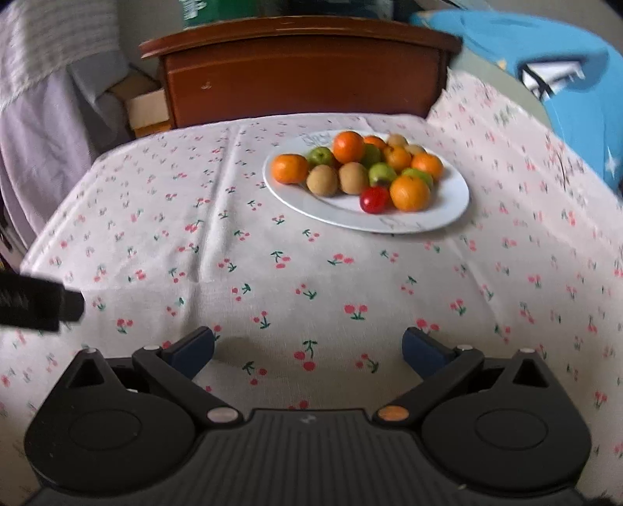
Input: In the real world, how wide is the red cherry tomato at (373, 201)? Tell me briefly.
Output: Approximately 24 mm.
